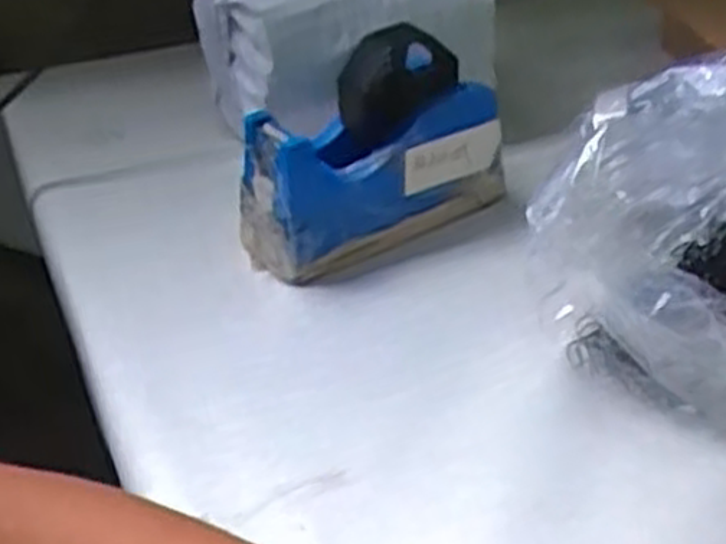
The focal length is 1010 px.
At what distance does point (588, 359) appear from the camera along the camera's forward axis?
1.671 feet

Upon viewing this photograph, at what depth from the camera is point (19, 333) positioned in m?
1.009

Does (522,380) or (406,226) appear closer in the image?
(522,380)

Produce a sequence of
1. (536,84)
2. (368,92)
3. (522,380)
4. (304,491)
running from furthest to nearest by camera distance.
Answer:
(536,84) > (368,92) > (522,380) > (304,491)

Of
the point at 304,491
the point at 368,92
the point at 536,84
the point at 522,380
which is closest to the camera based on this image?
the point at 304,491

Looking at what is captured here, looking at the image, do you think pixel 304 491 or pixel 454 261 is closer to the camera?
pixel 304 491

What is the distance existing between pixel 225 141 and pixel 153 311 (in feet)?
0.584

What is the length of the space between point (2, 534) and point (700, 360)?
10.38 inches

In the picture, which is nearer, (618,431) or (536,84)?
(618,431)

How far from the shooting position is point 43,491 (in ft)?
1.127

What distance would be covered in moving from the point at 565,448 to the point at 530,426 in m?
0.020

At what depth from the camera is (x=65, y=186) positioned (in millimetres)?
667

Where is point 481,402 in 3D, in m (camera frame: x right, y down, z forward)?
(0.060, 0.065, 0.504)

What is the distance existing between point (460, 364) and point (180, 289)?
165mm

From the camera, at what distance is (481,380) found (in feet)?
1.693

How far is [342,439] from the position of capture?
484 millimetres

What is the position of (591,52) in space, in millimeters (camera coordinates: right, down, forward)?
(197, -190, 861)

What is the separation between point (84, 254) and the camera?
612mm

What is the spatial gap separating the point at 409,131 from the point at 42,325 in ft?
1.847

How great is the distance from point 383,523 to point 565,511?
0.081 metres

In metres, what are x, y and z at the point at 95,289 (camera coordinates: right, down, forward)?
(-0.149, 0.010, 0.581)

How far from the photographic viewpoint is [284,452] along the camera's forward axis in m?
0.479

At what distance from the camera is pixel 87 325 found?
21.99 inches
